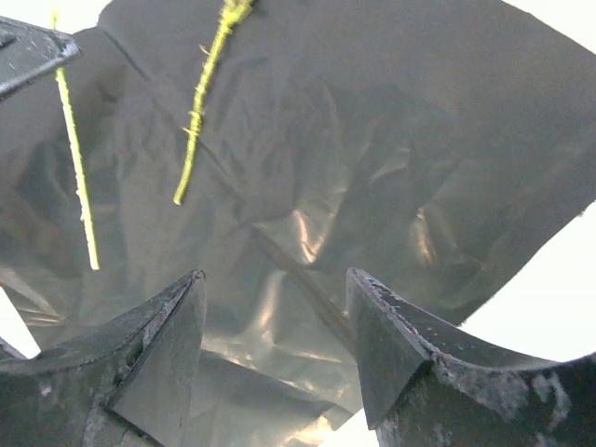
Question: Pixel (137, 428) nearer to the lens than pixel (559, 163)? Reply YES or NO.
Answer: YES

Question: Pixel (184, 46) nearer to the lens than pixel (409, 246)? Reply YES or NO.
Answer: NO

Question: What's the depth to pixel (446, 152)?
Answer: About 32.8 cm

Question: distance from camera to pixel (469, 303)?
Answer: About 30.1 cm

Question: Pixel (227, 404) is how far from pixel (469, 303)?
Answer: About 21.6 cm

